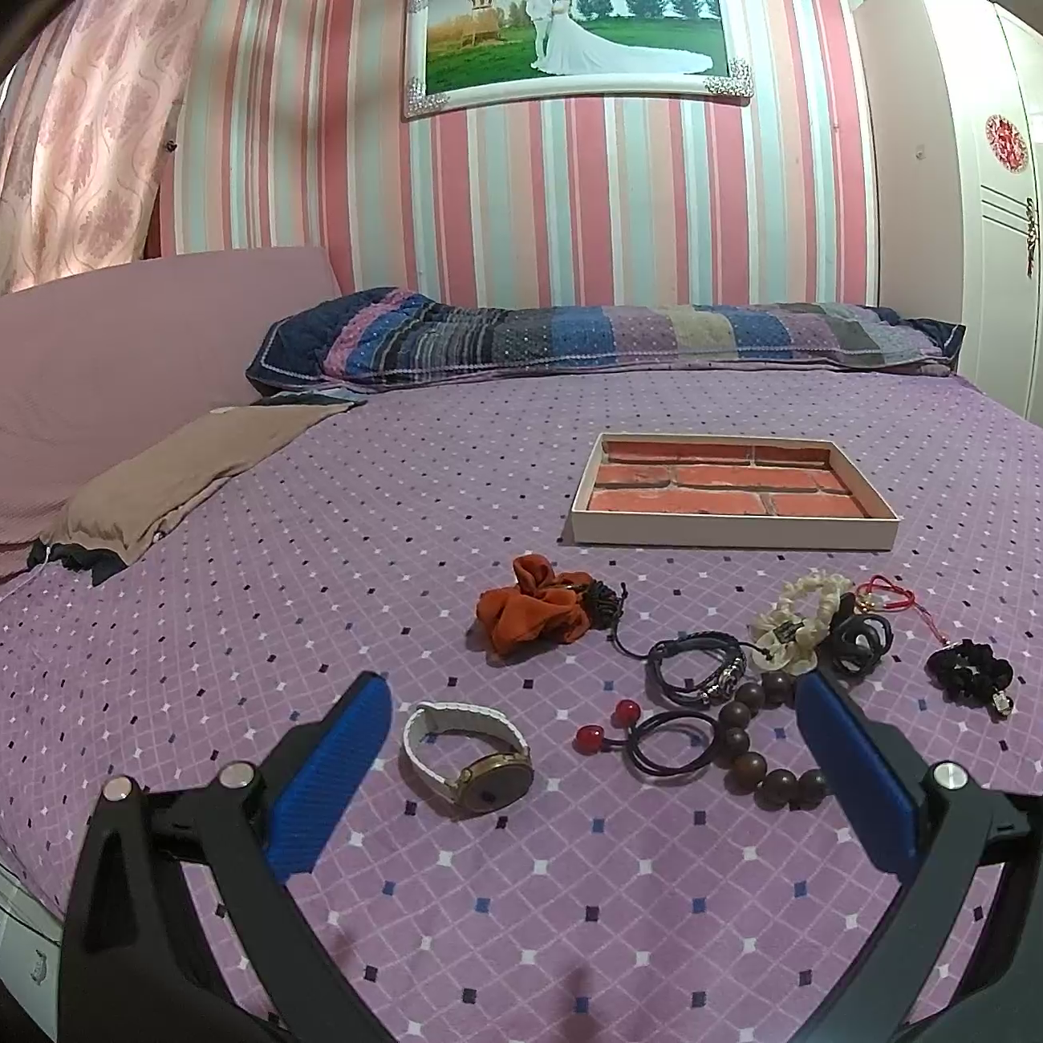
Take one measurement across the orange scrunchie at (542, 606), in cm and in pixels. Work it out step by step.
True size ≈ 7.3 cm
Edges: (477, 612), (578, 593)
Apparent size = √((578 − 477)² + (612 − 593)²) = 103 px
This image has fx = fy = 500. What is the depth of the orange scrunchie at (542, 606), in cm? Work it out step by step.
Distance = focal length × true size ÷ apparent size = 500 × 7.3 ÷ 103 = 35.4 cm
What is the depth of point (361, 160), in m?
1.474
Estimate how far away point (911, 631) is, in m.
0.330
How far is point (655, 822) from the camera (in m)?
0.226
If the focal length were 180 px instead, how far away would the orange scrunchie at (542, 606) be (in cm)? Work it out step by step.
Distance = focal length × true size ÷ apparent size = 180 × 7.3 ÷ 103 = 12.8 cm
